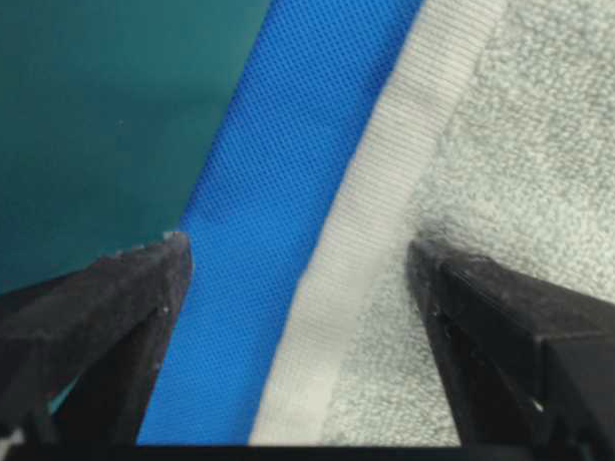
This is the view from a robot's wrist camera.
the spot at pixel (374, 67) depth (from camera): 142 millimeters
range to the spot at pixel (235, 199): 156 millimeters
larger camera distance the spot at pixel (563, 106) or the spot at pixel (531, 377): The spot at pixel (563, 106)
